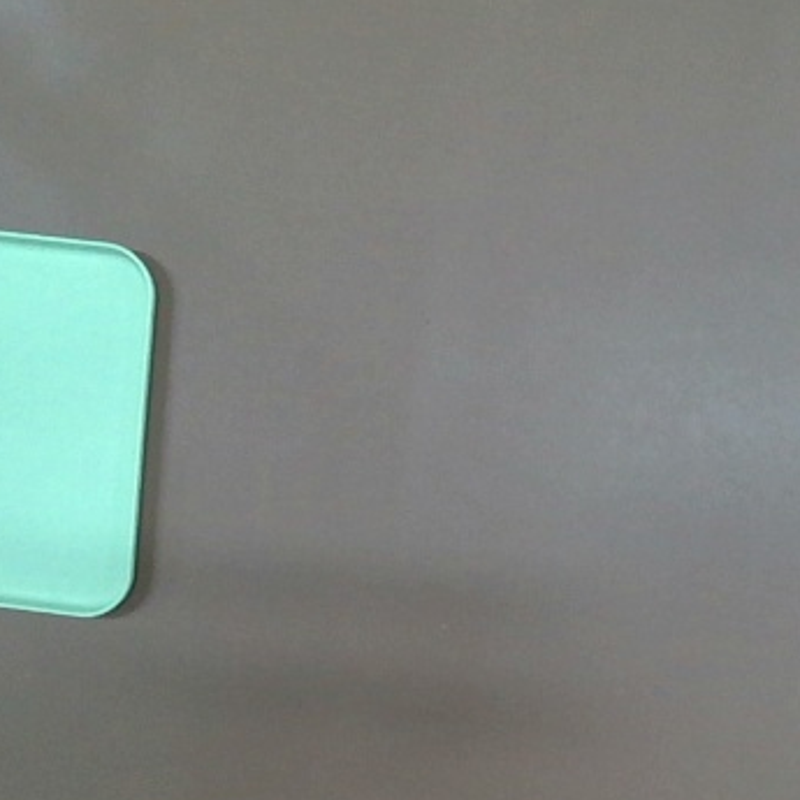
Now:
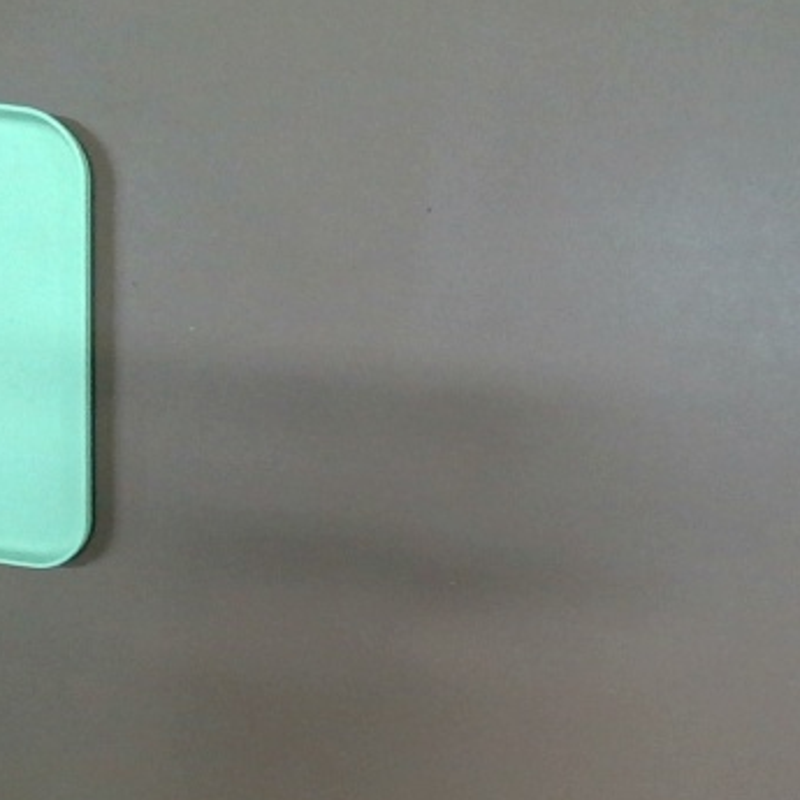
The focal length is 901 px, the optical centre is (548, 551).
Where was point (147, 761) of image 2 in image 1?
[164, 797]
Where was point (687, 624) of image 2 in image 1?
[641, 661]
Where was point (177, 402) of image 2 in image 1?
[213, 477]
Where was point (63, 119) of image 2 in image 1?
[138, 252]
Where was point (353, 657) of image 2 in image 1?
[354, 695]
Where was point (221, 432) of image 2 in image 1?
[249, 501]
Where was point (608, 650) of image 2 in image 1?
[575, 685]
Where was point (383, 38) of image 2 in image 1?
[394, 196]
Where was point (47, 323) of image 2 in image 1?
[108, 412]
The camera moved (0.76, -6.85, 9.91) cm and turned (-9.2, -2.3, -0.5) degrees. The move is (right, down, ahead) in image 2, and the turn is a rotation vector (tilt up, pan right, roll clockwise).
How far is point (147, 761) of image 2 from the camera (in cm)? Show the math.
Match in image 1: (164, 797)
Lens distortion: small
Corrected for the turn = (164, 797) rotated by (9.2, 2.3, 0.5) degrees = (215, 641)
Parallax in y = 641 - 761 = -120 px
Pixels from centre = 641 - 551 = 90 px
Depth = (focal length · move down - pixels from centre · move ahead) / parallax = (901 · (-6.85) - 90 · 9.91) / (-120) = (-6171.85 - 891.9) / (-120) = -7063.75 / (-120) = 58.9 cm
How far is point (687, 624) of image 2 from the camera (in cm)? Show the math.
Match in image 1: (641, 661)
Lens distortion: small
Corrected for the turn = (641, 661) rotated by (9.2, 2.3, 0.5) degrees = (677, 517)
Parallax in y = 517 - 624 = -107 px
Pixels from centre = 517 - 551 = -34 px
Depth = (focal length · move down - pixels from centre · move ahead) / parallax = (901 · (-6.85) - (-34) · 9.91) / (-107) = (-6171.85 - (-336.94)) / (-107) = -5834.91 / (-107) = 54.5 cm
